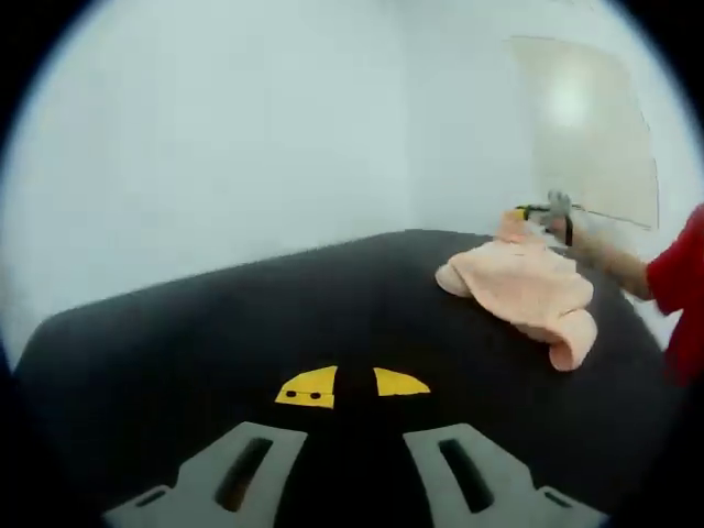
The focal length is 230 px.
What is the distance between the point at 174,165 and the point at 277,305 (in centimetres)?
30.0

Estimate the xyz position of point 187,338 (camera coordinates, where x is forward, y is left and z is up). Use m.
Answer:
(0.157, 0.150, -0.063)

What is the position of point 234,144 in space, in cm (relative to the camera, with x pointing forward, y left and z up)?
(34.1, 22.6, 22.3)

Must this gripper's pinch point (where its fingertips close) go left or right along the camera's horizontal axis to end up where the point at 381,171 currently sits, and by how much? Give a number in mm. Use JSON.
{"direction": "right", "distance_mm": 76}

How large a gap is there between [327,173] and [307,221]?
0.430 feet

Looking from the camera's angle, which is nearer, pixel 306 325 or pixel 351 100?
pixel 306 325

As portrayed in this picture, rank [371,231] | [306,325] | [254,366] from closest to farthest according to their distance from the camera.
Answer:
[254,366] → [306,325] → [371,231]

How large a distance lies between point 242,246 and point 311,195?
202 mm

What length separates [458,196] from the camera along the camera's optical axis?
32.94 inches

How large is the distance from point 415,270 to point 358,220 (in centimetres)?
34.9

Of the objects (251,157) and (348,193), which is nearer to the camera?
(251,157)

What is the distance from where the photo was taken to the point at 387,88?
2.128 ft

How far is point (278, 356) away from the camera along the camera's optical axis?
0.488 feet

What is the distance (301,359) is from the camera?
146 millimetres

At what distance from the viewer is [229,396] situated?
0.350 feet

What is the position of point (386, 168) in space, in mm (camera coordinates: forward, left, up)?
(724, -95, 323)

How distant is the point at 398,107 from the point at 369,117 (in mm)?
219

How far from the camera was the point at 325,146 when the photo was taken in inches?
19.94

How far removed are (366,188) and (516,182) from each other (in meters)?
0.571

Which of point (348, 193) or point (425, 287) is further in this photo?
point (348, 193)

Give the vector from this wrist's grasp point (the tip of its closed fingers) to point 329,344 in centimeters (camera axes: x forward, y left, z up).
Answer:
(4.2, 1.9, -0.8)

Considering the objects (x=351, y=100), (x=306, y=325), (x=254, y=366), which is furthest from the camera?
(x=351, y=100)

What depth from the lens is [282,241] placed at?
0.473 m

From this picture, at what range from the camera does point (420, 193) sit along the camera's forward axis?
3.012 ft

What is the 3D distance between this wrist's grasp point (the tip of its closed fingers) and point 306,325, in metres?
0.084

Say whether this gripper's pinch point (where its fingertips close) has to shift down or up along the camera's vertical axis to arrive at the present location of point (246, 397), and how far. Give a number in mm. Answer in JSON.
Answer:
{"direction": "down", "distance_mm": 24}

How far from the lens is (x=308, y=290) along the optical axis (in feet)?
0.882
